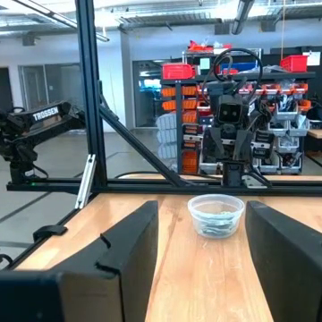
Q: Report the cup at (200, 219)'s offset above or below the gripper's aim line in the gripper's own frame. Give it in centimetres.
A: 21.3 cm down
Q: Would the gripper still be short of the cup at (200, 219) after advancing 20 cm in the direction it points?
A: yes
